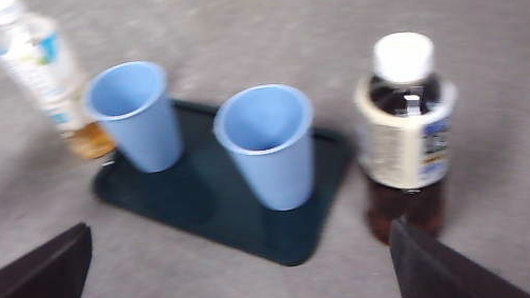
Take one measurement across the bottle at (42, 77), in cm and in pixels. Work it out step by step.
Physical size ~ 6.0 cm
Endpoints: (23, 89), (74, 59)
Apparent size = sqrt((74 - 23)**2 + (89 - 59)**2) = 59 px
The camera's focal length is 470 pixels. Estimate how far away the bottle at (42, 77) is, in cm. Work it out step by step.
Distance from the camera = focal length * physical size / apparent size = 470 * 6.0 / 59 = 47.8 cm
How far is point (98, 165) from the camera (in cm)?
57.1
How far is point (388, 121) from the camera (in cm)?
30.9
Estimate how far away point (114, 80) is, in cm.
51.4
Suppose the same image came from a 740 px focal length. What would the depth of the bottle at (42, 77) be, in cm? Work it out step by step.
Distance from the camera = focal length * physical size / apparent size = 740 * 6.0 / 59 = 75.3 cm
